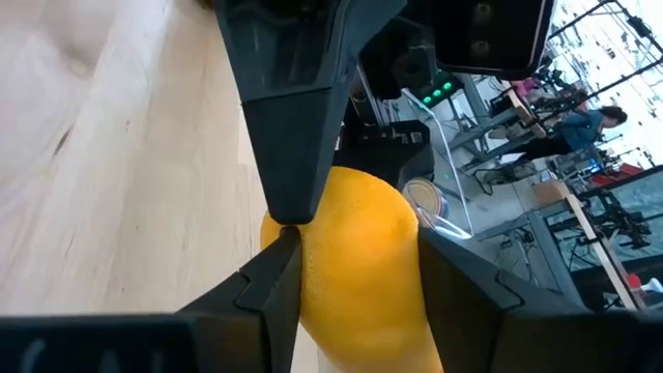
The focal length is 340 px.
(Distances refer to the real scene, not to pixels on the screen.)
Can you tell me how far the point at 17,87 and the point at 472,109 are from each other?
3.508 meters

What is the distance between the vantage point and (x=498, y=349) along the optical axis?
0.062m

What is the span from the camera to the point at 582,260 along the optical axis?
2.767m

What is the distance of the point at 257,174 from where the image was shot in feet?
1.218

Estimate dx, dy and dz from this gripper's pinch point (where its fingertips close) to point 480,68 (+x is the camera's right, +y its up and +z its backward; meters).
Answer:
(0.070, 0.081, -0.071)

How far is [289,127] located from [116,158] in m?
0.238

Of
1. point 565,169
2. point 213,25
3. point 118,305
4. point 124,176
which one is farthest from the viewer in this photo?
point 565,169

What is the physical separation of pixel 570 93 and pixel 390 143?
3.792 m

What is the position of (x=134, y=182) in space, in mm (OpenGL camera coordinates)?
(-159, 1, -273)

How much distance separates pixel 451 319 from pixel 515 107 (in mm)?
3370

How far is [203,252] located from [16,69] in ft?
0.637

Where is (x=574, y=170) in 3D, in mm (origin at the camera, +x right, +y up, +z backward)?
(2526, 147, -3450)

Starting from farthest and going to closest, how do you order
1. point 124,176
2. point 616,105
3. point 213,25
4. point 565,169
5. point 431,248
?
point 565,169 → point 616,105 → point 213,25 → point 124,176 → point 431,248

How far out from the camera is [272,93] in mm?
97

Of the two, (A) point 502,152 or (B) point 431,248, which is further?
(A) point 502,152

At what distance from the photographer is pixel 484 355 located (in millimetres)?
67

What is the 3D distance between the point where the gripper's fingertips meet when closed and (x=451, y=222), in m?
0.413

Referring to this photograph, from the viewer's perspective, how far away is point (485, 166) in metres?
3.776

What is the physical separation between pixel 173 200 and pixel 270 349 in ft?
0.841

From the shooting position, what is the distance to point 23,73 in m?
0.251

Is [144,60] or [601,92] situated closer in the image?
[144,60]

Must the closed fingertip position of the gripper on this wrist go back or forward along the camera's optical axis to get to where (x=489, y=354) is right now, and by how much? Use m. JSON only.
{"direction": "back", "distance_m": 0.045}

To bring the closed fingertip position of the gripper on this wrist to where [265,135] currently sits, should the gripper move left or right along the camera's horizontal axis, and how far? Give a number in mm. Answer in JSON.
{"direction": "left", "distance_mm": 29}

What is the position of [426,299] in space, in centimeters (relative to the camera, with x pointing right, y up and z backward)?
(2.7, -3.2, -9.4)

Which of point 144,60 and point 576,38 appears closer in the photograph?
point 144,60

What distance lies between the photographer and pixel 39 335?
0.114ft

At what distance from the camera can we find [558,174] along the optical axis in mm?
3517
